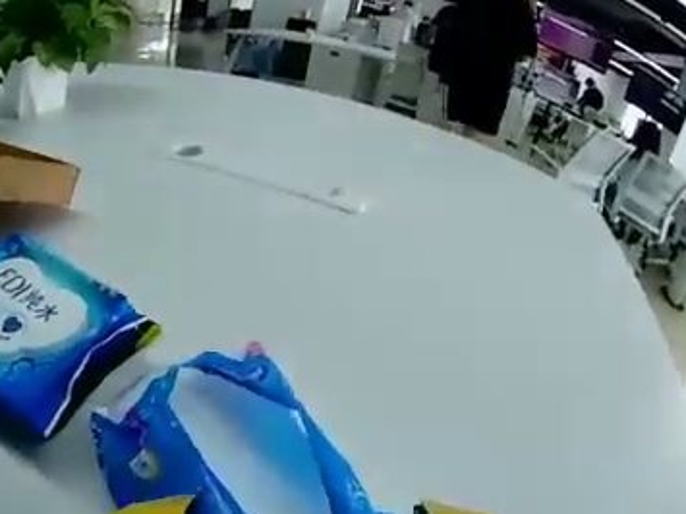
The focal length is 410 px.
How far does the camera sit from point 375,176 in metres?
0.57

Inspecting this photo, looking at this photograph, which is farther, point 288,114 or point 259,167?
point 288,114

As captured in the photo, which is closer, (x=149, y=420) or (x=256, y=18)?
(x=149, y=420)

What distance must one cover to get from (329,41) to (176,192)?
10.542 feet

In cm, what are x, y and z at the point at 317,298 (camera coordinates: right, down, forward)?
(-2.0, 3.3, 32.1)

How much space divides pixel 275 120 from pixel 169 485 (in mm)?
681

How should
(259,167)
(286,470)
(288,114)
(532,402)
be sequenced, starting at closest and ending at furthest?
(286,470)
(532,402)
(259,167)
(288,114)

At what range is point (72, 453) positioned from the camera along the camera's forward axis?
166 millimetres

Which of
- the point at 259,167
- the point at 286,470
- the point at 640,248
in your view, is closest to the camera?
the point at 286,470

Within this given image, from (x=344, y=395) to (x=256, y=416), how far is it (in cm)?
10.6

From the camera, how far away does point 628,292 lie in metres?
0.49

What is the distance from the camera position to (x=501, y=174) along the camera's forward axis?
2.501ft

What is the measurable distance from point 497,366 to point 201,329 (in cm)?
22.7

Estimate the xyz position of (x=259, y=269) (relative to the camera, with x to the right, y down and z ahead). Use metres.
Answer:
(-0.069, 0.010, 0.336)

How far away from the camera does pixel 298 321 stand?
29.4 centimetres

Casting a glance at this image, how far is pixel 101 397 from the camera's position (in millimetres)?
200

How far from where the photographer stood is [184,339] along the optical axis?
256mm

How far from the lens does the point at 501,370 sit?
0.30m

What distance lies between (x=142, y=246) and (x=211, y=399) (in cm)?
22.7

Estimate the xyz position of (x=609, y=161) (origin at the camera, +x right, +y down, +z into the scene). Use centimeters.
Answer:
(160.7, -62.6, 204.8)

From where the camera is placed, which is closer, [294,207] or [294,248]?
[294,248]

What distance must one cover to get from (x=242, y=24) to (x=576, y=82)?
4.28 metres

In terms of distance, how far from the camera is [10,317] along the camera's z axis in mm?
188
